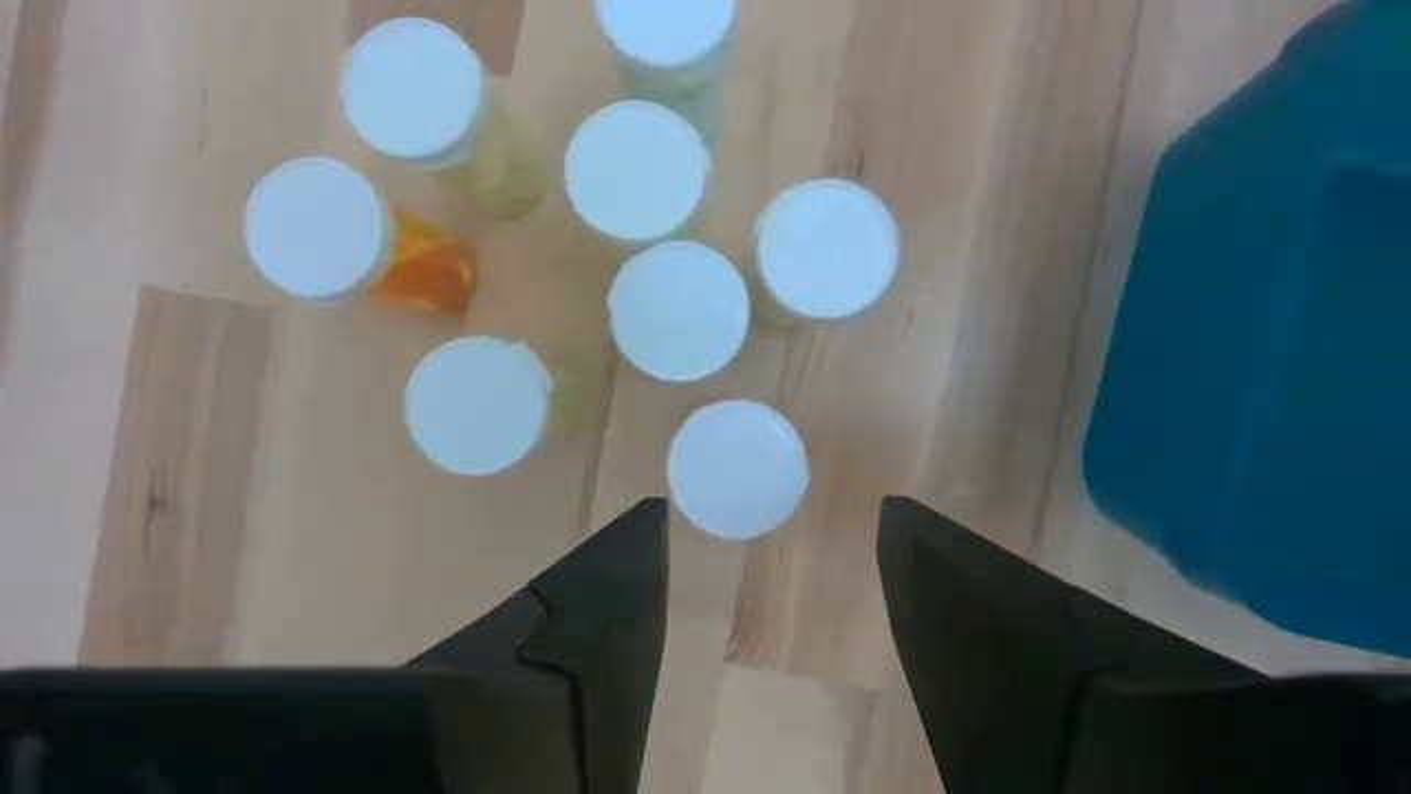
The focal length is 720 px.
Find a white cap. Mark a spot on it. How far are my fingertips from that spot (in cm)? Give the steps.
Where the fingertips would meet: pixel (781, 523), depth ≈ 10.9 cm
White cap: pixel (737, 462), depth ≈ 13.4 cm
Ahead = object depth - fingertip depth = 13.4 - 10.9 = 2.5 cm
Right of the fingertips ≈ -0.6 cm
Down from the fingertips ≈ -0.7 cm
Total distance = √(ahead² + right² + down²) = √(2.5² + (-0.6)² + (-0.7)²) = 2.7 cm
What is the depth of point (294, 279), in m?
0.133
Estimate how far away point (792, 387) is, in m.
0.196
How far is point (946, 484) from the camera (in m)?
0.196
